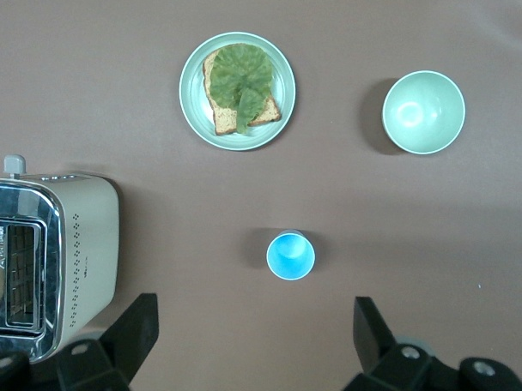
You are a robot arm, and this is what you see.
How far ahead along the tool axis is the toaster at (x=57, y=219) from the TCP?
27.0 cm
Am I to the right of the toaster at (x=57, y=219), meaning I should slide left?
Yes
